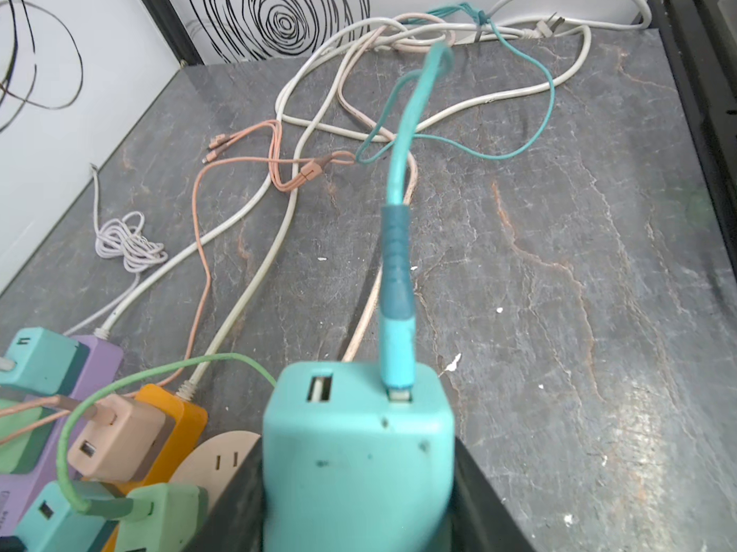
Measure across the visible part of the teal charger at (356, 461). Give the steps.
Physical size: about 3.9 cm
Opposite edges: (263, 461), (453, 461)
Size in the image = 453 - 263 = 190 px
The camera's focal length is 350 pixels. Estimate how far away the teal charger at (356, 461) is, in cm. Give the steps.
Depth = focal length * physical size / size in the image = 350 * 3.9 / 190 = 7.2 cm
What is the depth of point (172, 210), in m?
0.428
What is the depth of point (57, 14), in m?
0.482
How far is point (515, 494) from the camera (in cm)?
21.7
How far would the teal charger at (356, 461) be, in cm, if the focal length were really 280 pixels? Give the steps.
Depth = focal length * physical size / size in the image = 280 * 3.9 / 190 = 5.7 cm
